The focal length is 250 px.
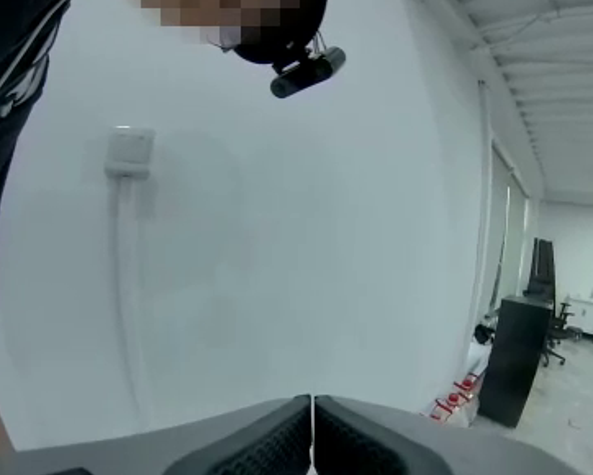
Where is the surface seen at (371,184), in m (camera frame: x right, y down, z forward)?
(0.245, -0.181, 0.798)

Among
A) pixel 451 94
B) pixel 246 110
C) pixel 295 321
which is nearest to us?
pixel 246 110

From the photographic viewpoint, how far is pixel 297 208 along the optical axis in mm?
644

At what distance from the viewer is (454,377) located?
1.502 m

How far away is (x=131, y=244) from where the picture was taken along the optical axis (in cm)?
43.8

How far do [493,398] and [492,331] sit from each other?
36.74 inches

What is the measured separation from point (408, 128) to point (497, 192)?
238.1cm

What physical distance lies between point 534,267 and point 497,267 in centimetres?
185.4

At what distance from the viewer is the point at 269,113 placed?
0.589 meters

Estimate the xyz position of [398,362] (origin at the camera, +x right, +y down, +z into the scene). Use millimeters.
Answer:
(470, 568, 979)

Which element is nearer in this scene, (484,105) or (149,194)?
(149,194)

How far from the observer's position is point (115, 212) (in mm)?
421

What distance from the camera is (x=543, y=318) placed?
48.83 inches

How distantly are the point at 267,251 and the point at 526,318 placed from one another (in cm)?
201.3

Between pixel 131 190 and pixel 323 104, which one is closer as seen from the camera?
pixel 131 190

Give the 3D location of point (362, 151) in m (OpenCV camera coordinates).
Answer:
(0.209, -0.281, 0.770)

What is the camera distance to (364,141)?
776 millimetres

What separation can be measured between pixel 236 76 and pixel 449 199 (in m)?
1.132

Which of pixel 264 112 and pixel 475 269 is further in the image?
pixel 475 269

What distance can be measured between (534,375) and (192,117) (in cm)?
248.0

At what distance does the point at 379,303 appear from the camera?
0.859 meters

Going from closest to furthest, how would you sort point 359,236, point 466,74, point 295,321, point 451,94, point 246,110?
point 246,110
point 295,321
point 359,236
point 451,94
point 466,74

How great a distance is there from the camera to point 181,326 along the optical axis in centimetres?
48.6
